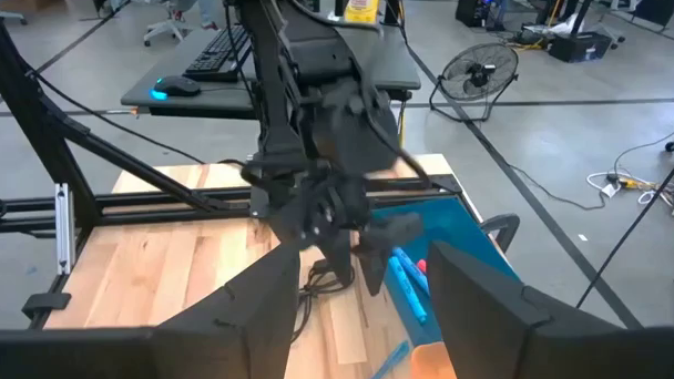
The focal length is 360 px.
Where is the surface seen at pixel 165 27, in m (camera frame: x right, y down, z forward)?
(-1.784, -1.691, 3.698)

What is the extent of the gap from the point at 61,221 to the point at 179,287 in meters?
0.235

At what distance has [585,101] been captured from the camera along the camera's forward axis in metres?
3.273

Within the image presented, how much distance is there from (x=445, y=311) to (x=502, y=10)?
5.597 meters

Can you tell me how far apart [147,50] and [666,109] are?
490.8 centimetres

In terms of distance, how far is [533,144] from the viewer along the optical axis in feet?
8.749

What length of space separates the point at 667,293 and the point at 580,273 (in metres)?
0.356

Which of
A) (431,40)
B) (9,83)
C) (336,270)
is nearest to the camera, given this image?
(336,270)

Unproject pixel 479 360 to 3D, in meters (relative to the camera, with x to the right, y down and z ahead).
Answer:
(0.031, 0.037, 0.076)

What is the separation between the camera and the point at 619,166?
248.7cm

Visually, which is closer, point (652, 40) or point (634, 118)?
point (634, 118)

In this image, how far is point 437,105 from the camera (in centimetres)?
309.1

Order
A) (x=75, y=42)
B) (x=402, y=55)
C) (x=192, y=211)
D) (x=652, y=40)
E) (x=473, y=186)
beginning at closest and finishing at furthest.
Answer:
(x=192, y=211), (x=402, y=55), (x=473, y=186), (x=75, y=42), (x=652, y=40)

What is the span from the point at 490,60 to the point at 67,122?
2.833 metres

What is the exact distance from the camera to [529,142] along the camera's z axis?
105.99 inches

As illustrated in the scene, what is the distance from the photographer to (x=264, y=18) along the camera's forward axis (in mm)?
520

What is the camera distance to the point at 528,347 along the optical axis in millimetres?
61

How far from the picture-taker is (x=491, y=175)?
7.727 feet

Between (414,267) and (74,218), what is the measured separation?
61.4cm

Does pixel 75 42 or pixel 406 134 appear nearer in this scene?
pixel 406 134

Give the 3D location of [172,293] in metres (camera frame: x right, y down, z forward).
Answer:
(-0.267, 0.168, 0.573)

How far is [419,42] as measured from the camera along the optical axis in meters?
4.295

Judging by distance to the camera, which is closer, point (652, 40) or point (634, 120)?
point (634, 120)
